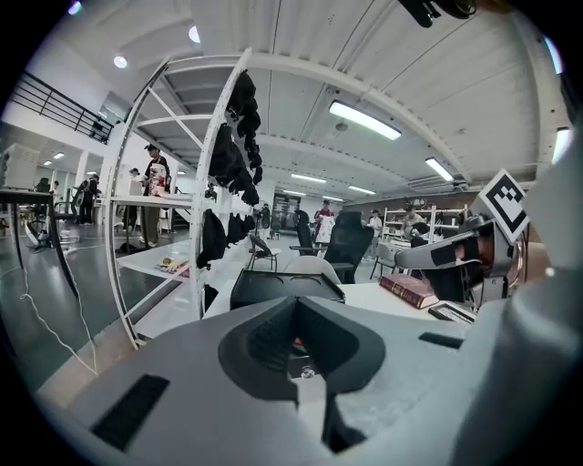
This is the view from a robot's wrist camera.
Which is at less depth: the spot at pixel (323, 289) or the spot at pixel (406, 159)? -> The spot at pixel (323, 289).
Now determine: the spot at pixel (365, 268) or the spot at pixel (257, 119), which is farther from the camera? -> The spot at pixel (365, 268).
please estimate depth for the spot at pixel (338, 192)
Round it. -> 4.7 m.
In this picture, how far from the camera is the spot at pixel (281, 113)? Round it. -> 2.0 m.
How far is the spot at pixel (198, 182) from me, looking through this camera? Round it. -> 0.5 m.
